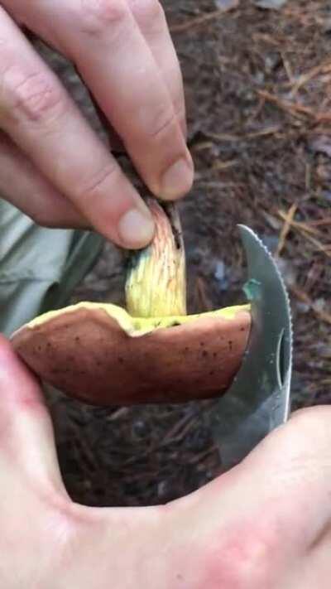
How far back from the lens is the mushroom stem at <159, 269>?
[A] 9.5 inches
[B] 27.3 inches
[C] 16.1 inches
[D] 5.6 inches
[C] 16.1 inches
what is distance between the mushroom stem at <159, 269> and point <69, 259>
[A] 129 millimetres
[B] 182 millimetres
[A] 129 millimetres
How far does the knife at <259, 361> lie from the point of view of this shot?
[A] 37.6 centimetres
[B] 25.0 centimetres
[A] 37.6 centimetres
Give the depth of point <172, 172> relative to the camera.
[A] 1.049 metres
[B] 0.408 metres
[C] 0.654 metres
[B] 0.408 metres
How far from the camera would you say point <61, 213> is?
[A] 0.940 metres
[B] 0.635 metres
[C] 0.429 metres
[C] 0.429 metres
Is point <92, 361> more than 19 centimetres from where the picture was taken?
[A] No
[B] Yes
[B] Yes
